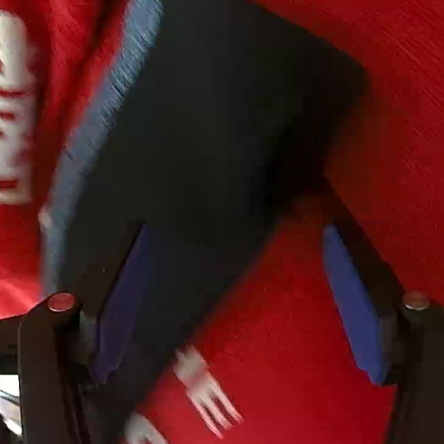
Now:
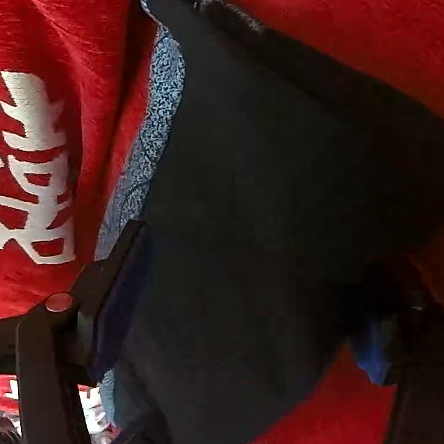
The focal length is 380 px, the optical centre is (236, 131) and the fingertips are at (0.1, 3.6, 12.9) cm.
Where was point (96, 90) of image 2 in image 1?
[71, 34]
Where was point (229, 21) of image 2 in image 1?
out of view
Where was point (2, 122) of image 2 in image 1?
out of view
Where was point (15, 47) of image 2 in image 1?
out of view
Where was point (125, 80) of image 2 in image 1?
[98, 28]
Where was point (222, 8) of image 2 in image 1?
out of view
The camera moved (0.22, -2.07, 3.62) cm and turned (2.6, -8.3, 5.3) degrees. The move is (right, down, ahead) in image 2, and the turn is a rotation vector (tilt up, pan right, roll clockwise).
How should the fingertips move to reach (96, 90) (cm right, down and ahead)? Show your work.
Same point in image 1: (71, 34)
Lens distortion: too large to triangulate
Estimated depth ≈ 21.6 cm
Right of the camera ≈ -8.4 cm
Down from the camera ≈ -2.5 cm
From the fingertips = (right, down, depth) − fingertips = (-8.4, -2.5, 21.6) − (0.1, 3.6, 12.9) = (-8.5, -6.1, 8.7) cm
Would the fingertips close on that exact spot? no
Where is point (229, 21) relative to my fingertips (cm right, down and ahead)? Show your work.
Same point in image 1: out of view, so can't triangulate
Estimated depth ≈ 11.8 cm
Right of the camera = (x − centre x) × depth ÷ focal length = (229 − 236) × 11.8 ÷ 380 = -0.2 cm
Down from the camera = (y − centre y) × depth ÷ focal length = (21 − 131) × 11.8 ÷ 380 = -3.4 cm
From the fingertips = (right, down, depth) − fingertips = (-0.2, -3.4, 11.8) − (0.1, 3.6, 12.9) = (-0.3, -7.0, -1.1) cm
Would the fingertips close on that exact spot? no
